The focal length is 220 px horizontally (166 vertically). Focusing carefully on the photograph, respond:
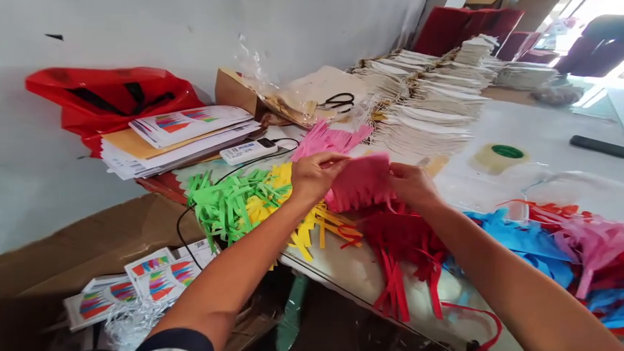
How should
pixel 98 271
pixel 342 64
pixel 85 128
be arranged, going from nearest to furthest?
pixel 85 128, pixel 98 271, pixel 342 64

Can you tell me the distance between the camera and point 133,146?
21.11 inches

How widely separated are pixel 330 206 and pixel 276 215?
0.174 meters

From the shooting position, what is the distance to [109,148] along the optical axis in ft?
1.768

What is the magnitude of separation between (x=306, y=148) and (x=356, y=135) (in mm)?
181

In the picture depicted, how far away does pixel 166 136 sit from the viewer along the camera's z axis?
1.766 ft

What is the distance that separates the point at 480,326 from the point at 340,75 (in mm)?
986

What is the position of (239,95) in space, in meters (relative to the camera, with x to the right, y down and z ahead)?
(-0.204, -0.291, 0.654)

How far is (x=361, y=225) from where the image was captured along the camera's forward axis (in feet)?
1.487

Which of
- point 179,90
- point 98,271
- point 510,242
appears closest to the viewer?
point 510,242

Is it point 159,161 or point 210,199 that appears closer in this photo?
point 210,199

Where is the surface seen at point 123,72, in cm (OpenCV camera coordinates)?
(-43.1, -30.7, 53.8)

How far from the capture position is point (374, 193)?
0.429 m

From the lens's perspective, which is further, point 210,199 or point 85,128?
point 85,128

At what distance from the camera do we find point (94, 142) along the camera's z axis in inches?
21.77

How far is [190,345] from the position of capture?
179 mm

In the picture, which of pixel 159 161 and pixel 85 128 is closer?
pixel 159 161

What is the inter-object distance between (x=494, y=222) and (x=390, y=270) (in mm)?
227

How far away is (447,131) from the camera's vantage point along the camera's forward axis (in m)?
0.599

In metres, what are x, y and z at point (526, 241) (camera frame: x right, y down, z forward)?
(0.374, 0.154, 0.379)

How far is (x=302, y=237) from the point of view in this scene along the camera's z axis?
1.361ft

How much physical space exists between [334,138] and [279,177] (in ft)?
0.940

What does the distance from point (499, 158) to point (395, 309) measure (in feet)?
1.933
